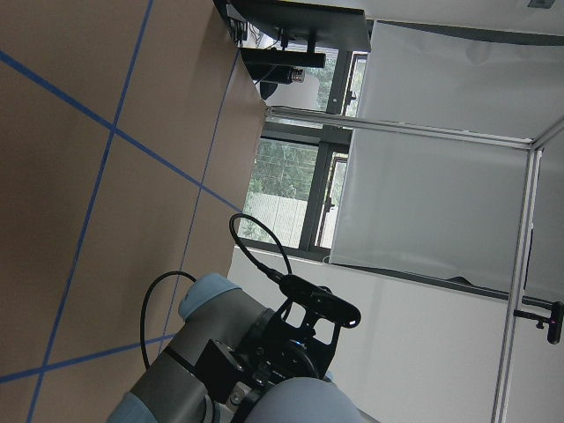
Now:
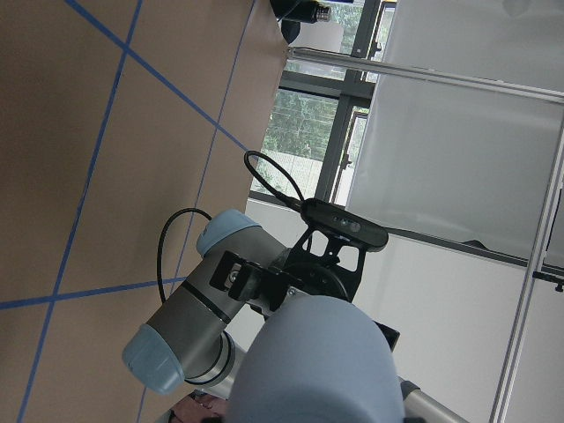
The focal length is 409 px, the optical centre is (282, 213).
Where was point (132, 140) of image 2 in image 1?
[119, 210]
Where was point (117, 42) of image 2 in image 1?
[105, 124]
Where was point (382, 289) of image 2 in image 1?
[371, 331]
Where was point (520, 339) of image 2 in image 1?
[506, 379]
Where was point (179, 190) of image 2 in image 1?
[165, 251]
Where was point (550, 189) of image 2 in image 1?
[522, 230]
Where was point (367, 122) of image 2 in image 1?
[347, 166]
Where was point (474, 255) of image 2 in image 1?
[460, 291]
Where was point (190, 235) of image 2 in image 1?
[177, 293]
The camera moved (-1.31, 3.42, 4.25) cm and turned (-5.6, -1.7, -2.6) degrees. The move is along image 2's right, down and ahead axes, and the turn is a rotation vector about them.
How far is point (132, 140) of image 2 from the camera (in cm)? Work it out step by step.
Same point in image 1: (119, 210)
Lens distortion: small
Without the rotation = (119, 210) rotated by (5.6, 1.7, 2.6) degrees = (133, 163)
Parallax in y = 163 − 140 = 23 px
Pixels from centre = 163 − 213 = -50 px
Depth = (focal length × move down − pixels from centre × move ahead) / parallax = (409 × 3.42 − (-50) × 4.25) / 23 = (1398.78 − (-212.5)) / 23 = 1611.28 / 23 = 70.1 cm
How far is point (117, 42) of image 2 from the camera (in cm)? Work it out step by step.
Same point in image 1: (105, 124)
Lens distortion: small
Without the rotation = (105, 124) rotated by (5.6, 1.7, 2.6) degrees = (120, 75)
Parallax in y = 75 − 42 = 33 px
Pixels from centre = 75 − 213 = -138 px
Depth = (focal length × move down − pixels from centre × move ahead) / parallax = (409 × 3.42 − (-138) × 4.25) / 33 = (1398.78 − (-586.5)) / 33 = 1985.28 / 33 = 60.2 cm
